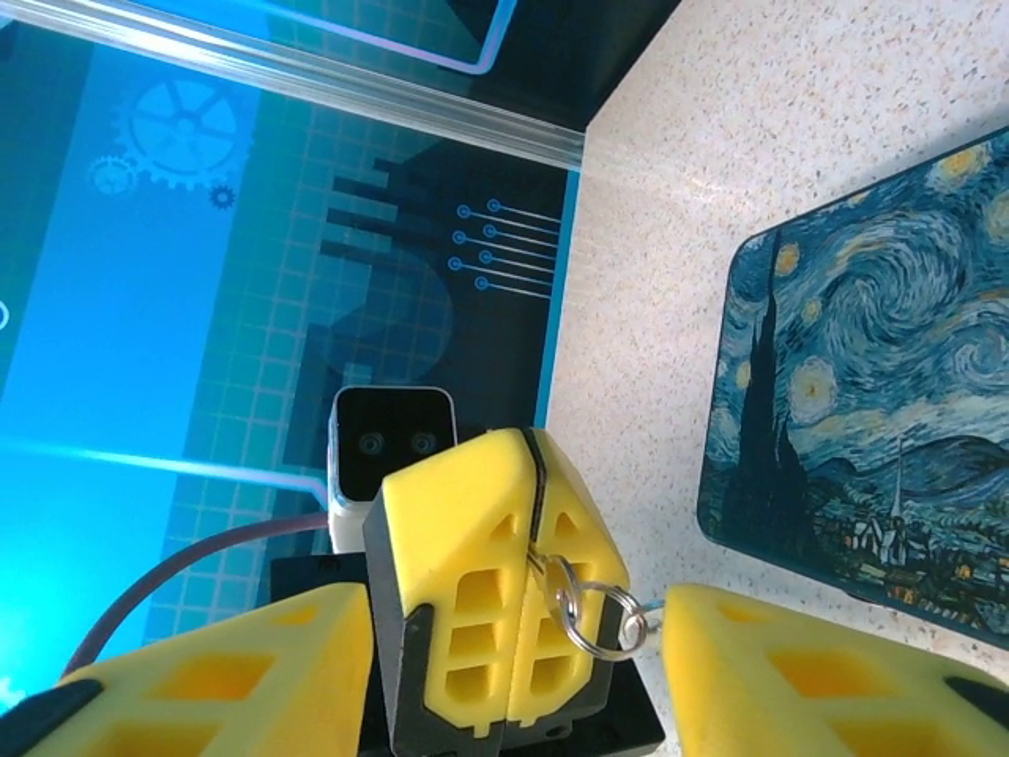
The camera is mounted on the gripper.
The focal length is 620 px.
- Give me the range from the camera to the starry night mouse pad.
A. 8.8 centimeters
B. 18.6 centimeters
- B.
